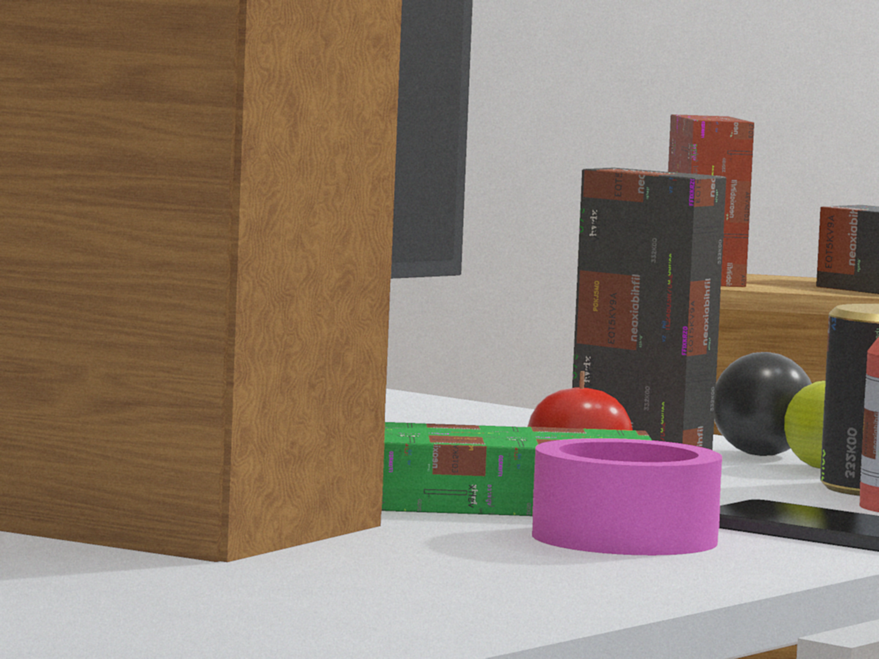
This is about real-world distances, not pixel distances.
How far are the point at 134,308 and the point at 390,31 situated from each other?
21.3cm

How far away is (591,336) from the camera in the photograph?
2.16 m

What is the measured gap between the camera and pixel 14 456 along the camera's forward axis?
72.23 inches

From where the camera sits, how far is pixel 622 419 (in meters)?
2.06

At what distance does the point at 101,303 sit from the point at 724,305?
1.50 metres

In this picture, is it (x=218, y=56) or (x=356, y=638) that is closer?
(x=356, y=638)

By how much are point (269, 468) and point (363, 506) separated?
0.10 meters

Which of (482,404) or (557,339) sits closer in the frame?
(482,404)

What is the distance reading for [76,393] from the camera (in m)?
1.81

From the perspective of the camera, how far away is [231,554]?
178.0 centimetres

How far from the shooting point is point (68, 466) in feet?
5.96

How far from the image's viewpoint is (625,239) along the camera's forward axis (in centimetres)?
213.7

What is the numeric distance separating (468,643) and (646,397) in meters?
0.56

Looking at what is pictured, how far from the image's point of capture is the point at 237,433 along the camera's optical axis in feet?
5.82

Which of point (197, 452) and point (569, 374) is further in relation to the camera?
point (569, 374)

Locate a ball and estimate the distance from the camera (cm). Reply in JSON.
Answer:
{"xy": [757, 402], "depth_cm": 221.0}

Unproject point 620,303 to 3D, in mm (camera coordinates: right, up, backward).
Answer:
(111, 16, -2142)

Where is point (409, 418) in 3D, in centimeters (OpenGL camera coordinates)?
(-2.0, -6.0, -235.7)
